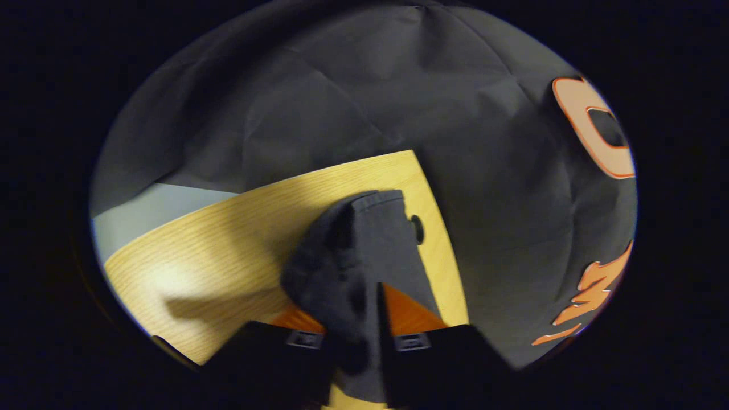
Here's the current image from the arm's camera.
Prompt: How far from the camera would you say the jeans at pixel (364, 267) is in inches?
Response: around 6.9 inches

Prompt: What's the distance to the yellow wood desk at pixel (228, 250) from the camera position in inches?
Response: around 4.0 inches

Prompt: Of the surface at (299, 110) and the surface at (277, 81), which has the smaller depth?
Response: the surface at (277, 81)

